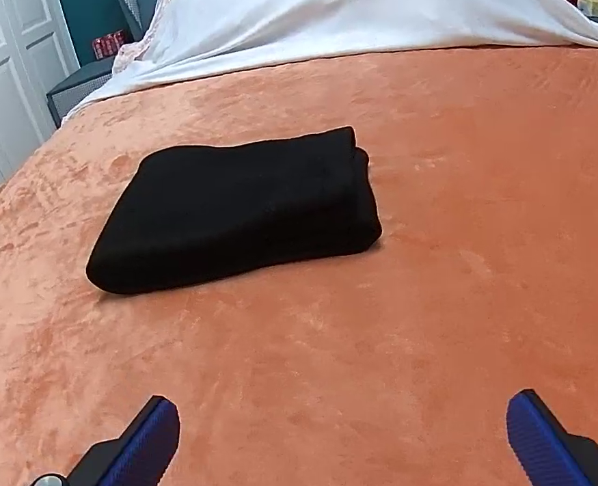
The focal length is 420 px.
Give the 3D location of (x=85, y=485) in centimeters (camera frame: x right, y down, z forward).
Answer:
(-4.6, 4.9, 6.9)

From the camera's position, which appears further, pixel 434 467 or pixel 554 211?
pixel 554 211

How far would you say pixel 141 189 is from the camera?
445 millimetres

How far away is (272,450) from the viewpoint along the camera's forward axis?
9.60 inches

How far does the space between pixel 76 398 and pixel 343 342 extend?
229 mm

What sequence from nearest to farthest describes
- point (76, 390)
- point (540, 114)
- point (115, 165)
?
point (76, 390), point (540, 114), point (115, 165)

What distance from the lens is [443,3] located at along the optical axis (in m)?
0.843

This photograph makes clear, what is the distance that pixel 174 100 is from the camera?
33.99 inches

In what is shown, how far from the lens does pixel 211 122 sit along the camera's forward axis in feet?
2.307

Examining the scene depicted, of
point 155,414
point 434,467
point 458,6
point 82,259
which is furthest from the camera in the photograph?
point 458,6

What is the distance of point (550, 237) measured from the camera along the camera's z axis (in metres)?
0.346

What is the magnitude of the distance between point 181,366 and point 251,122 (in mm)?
457

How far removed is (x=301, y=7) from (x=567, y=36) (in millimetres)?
706

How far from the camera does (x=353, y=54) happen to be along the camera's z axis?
892 millimetres

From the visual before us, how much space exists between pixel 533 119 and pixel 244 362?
535mm

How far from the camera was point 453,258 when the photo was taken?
1.141 ft

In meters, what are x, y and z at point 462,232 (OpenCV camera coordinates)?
(0.151, -0.011, 0.372)

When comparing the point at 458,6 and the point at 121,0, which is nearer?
the point at 458,6

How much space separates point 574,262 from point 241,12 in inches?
37.65

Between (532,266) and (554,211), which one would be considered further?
(554,211)

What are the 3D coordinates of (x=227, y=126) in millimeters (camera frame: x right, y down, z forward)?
(-118, -191, 669)

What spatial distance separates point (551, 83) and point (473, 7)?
12.71 inches

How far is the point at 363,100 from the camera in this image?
659mm
